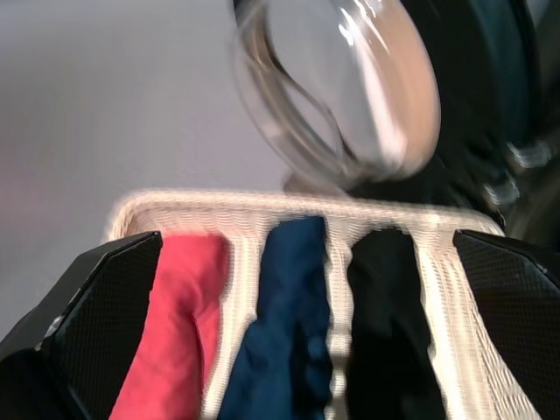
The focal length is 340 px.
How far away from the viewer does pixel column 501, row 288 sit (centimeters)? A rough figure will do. 9cm
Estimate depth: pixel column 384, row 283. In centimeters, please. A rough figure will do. 38cm
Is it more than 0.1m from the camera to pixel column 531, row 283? nope
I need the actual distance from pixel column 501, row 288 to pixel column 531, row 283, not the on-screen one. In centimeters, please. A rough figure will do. 1cm
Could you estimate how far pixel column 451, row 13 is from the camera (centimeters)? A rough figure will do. 26cm
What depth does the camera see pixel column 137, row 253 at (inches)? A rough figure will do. 4in
